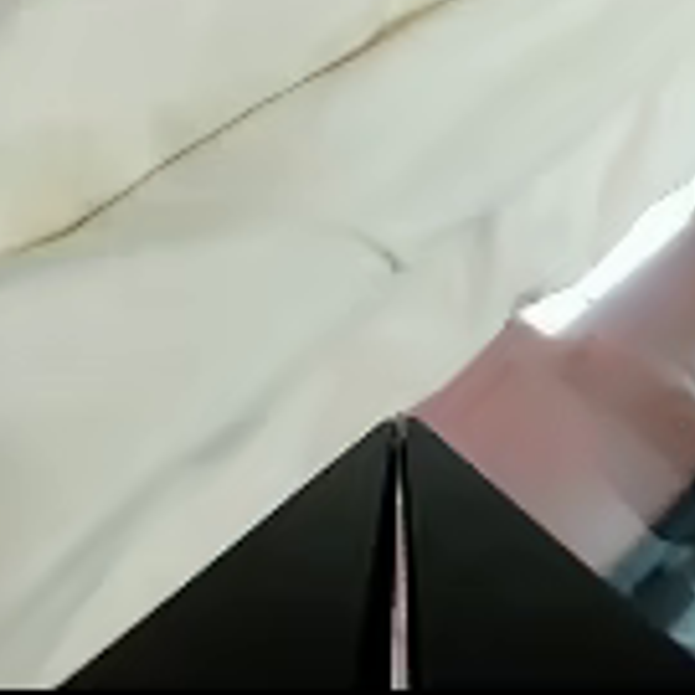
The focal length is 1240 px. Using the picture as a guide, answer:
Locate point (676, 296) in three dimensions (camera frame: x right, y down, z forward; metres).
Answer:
(0.143, -0.022, 0.531)

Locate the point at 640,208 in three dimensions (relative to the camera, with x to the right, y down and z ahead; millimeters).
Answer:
(117, -55, 486)

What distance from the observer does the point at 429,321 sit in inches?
16.29

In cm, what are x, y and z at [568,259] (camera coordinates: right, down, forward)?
(8.3, -3.3, 46.1)

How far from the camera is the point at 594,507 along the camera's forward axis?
0.524 meters

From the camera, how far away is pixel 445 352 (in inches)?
16.65

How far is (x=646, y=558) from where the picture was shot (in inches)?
22.73

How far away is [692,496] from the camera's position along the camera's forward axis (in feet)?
1.969

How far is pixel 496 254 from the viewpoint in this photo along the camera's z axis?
0.430 meters

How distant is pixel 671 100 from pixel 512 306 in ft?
0.383

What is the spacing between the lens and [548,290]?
1.497 ft

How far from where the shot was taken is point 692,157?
1.651 feet

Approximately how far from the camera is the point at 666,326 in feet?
1.745
